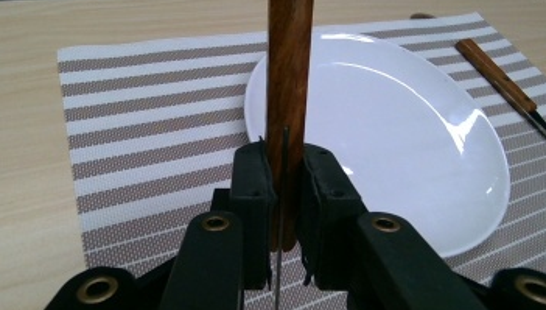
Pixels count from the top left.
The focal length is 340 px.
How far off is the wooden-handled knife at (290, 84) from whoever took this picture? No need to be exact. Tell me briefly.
I'd say 85 mm.

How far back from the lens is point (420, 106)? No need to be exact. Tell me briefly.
That's 292 mm.

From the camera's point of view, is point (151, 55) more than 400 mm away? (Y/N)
N

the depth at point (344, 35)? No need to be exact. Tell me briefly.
I'd estimate 300 mm.

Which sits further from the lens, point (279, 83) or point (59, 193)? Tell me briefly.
That would be point (59, 193).

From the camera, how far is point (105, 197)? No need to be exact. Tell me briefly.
Its depth is about 193 mm.

